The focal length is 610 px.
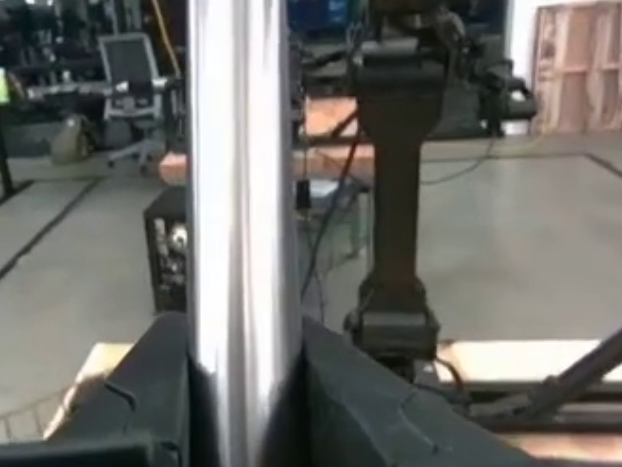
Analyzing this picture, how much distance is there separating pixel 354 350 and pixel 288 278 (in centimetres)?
1.4

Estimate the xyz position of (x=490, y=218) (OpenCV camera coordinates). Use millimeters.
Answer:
(1016, -86, 3802)

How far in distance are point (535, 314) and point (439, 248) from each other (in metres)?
0.751

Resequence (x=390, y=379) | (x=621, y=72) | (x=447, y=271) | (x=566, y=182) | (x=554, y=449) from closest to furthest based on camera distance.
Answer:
(x=390, y=379)
(x=554, y=449)
(x=447, y=271)
(x=566, y=182)
(x=621, y=72)

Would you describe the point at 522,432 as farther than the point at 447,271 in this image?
No

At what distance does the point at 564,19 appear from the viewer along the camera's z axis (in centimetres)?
509.8

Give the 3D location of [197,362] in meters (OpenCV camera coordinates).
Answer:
(-0.016, 0.018, 0.085)

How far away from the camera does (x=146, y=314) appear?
2740 mm

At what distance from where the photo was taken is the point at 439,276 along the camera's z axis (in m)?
3.098

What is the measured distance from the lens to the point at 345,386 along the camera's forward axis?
8.0 centimetres

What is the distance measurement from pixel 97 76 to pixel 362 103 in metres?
4.456

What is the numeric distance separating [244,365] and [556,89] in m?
5.684

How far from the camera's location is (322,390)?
8.3 cm

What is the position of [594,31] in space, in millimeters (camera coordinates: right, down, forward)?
(2108, -1536, 5092)

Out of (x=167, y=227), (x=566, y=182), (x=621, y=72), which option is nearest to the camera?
(x=167, y=227)

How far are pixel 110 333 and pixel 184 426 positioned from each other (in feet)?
8.793

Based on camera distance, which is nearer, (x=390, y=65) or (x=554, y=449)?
(x=390, y=65)

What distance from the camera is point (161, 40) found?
448.1 centimetres

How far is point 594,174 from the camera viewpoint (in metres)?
4.498

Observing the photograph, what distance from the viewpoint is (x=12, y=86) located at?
3954 millimetres

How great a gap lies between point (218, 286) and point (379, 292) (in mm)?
546

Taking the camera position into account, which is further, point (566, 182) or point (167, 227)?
point (566, 182)

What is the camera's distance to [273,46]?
10.0 cm
